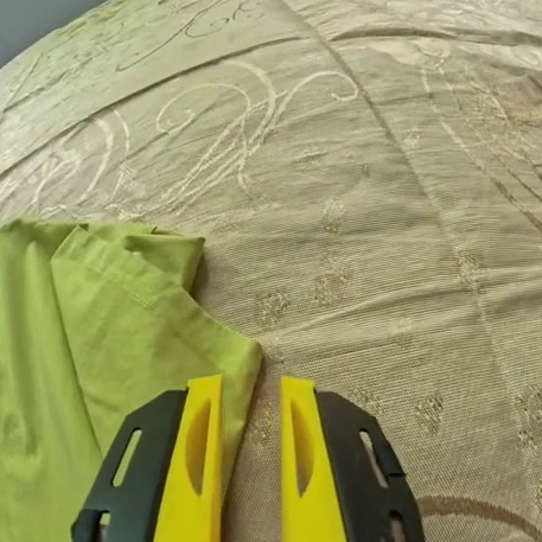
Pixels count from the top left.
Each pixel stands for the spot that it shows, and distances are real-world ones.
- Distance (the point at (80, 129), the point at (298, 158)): 12.2 inches.
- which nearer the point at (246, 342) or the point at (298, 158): The point at (246, 342).
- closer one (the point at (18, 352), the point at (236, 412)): The point at (236, 412).
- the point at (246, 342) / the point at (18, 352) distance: 8.7 inches.
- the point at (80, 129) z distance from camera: 15.8 inches.
